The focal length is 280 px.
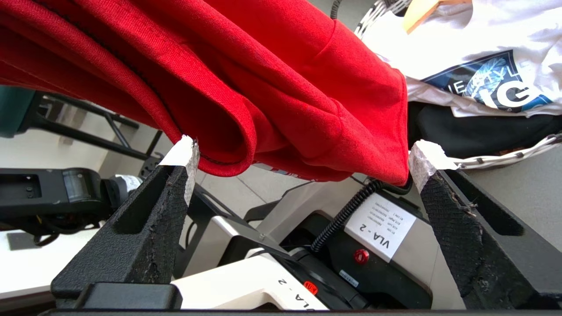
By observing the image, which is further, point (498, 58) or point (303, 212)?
point (303, 212)

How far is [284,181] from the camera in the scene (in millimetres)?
969

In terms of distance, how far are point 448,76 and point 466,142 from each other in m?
0.103

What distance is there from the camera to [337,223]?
1.826 ft

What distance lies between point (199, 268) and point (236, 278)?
151 mm

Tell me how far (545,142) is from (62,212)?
0.639 metres

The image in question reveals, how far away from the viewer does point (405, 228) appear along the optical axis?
50.8 cm

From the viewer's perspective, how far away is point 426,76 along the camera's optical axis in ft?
1.444

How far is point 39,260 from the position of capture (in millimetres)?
1048

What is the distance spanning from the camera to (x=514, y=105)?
382mm

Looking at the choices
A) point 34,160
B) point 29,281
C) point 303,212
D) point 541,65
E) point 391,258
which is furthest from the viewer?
point 34,160

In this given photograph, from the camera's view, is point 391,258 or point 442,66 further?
point 391,258

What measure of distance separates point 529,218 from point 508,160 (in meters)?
0.358

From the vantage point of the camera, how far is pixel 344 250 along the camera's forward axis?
0.565 m

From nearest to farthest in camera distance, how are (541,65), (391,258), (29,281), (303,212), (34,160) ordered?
(541,65) → (391,258) → (303,212) → (29,281) → (34,160)

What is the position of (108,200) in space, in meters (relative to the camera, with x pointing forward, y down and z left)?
(0.450, 0.067, 0.279)

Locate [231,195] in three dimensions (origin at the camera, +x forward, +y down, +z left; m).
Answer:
(1.075, 0.139, 0.196)

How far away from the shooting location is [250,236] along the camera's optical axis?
0.437 metres

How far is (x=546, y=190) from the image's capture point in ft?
1.992

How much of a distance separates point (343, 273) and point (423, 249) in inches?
6.30

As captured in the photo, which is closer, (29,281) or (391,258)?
(391,258)

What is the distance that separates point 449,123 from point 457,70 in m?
0.079

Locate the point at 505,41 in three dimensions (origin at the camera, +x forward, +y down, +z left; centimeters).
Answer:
(39.1, -16.2, -30.8)
